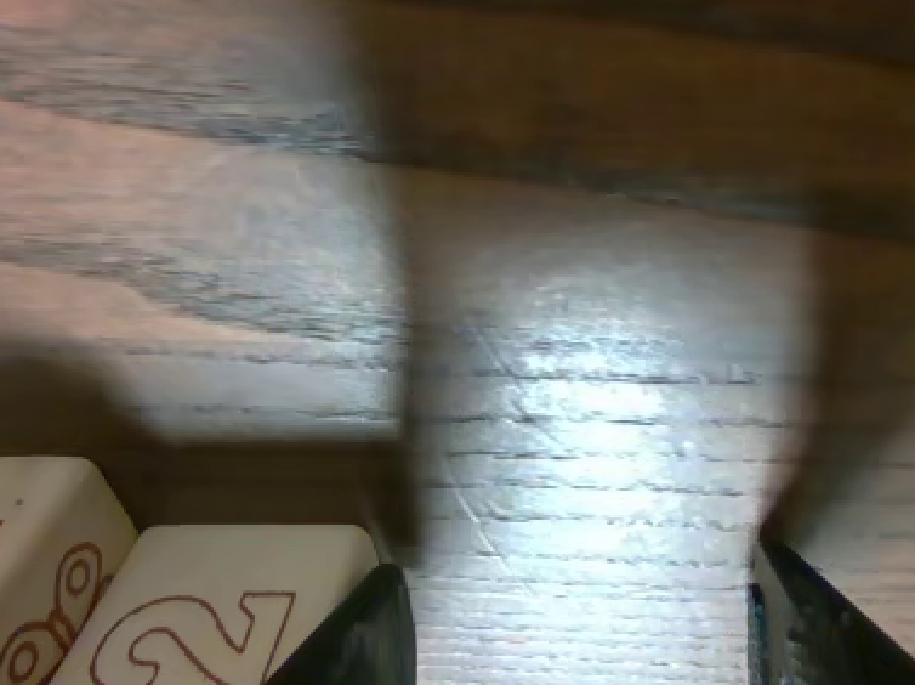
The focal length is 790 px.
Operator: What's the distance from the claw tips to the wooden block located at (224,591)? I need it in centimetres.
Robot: ~3.9 centimetres
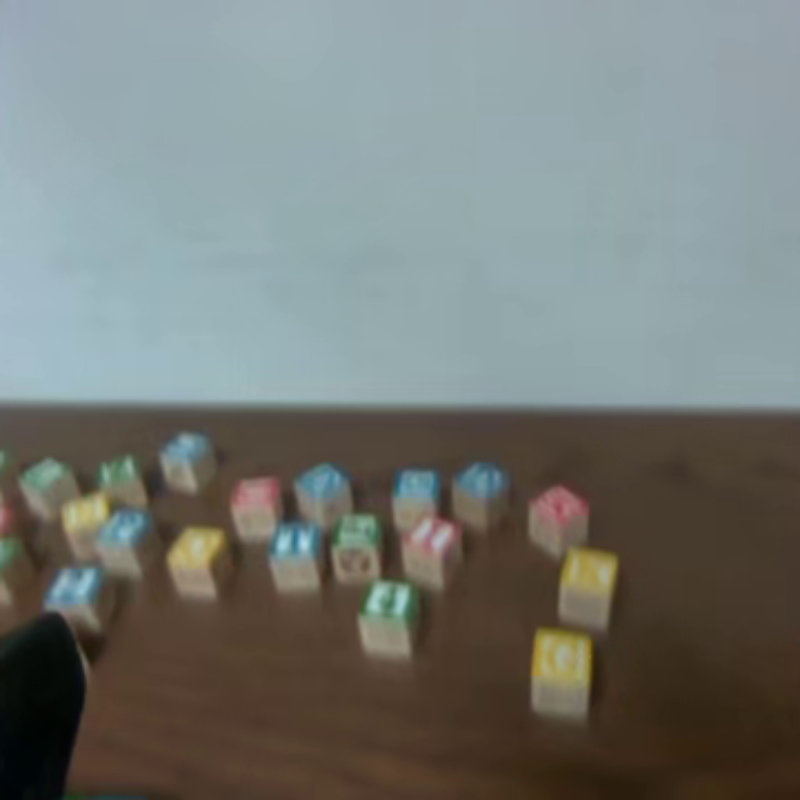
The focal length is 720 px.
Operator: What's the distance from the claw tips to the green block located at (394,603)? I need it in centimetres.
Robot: ~34.3 centimetres
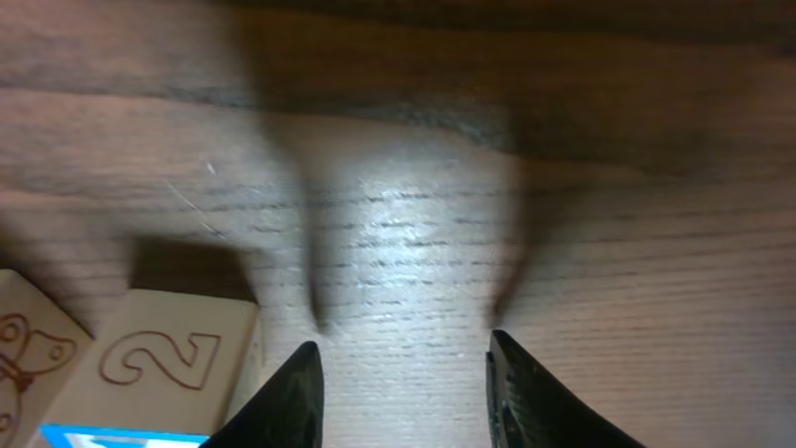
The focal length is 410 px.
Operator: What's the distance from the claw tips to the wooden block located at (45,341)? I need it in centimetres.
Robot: ~7.8 centimetres
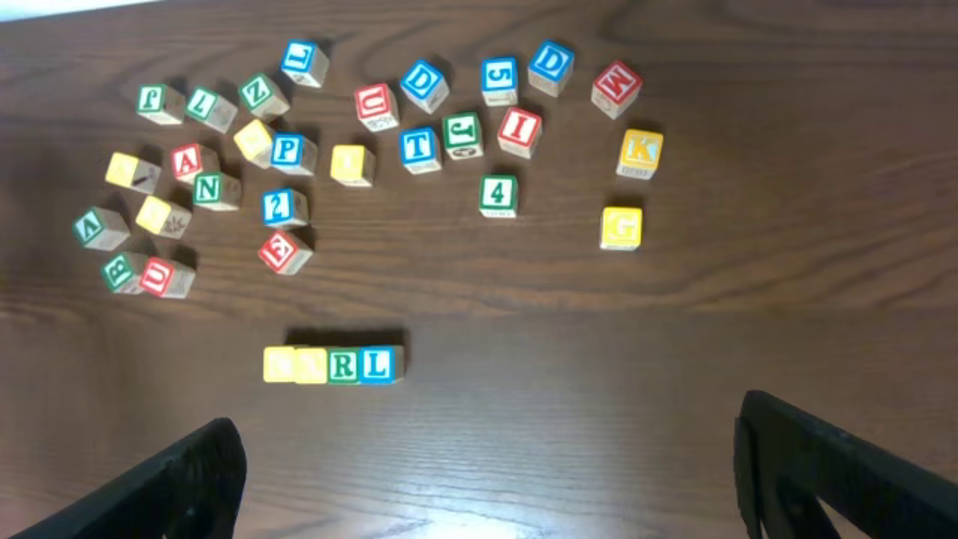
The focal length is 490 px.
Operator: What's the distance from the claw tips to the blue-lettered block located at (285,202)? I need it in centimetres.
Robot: ~40.2 centimetres
